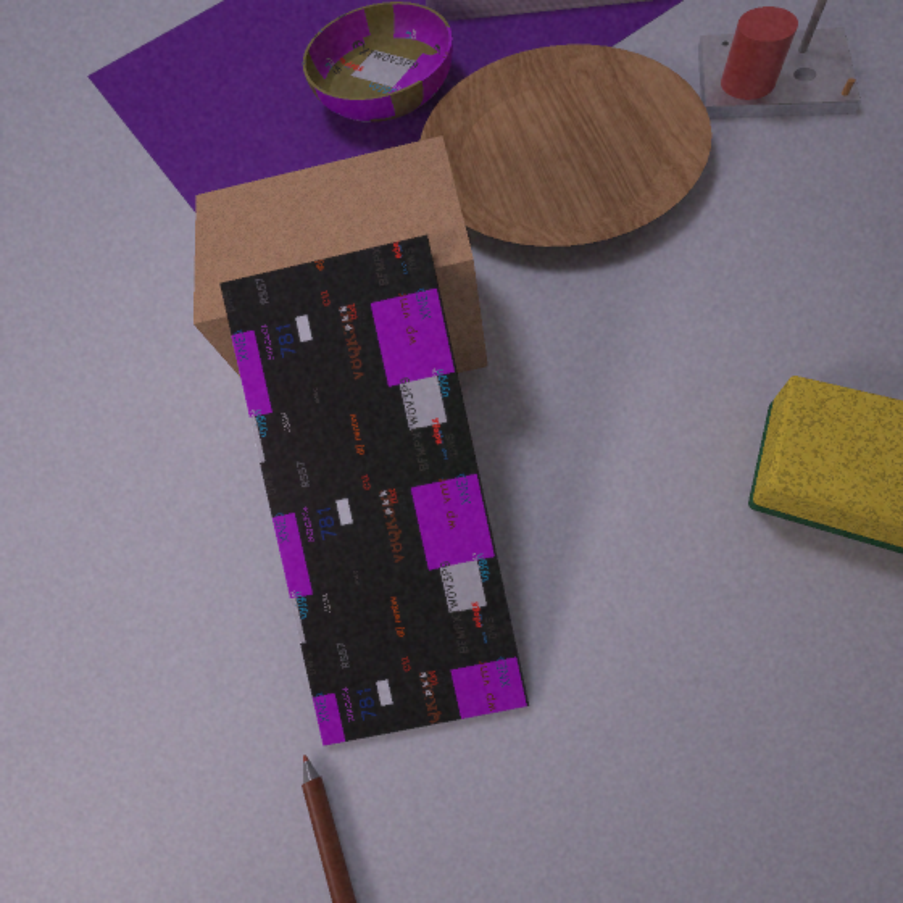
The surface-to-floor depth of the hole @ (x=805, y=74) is 5 mm.
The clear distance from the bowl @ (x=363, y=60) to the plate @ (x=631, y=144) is 7 mm.
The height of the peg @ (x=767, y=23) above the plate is 35 mm.
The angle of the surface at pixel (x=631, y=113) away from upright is 90°.
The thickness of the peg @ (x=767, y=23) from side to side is 33 mm.
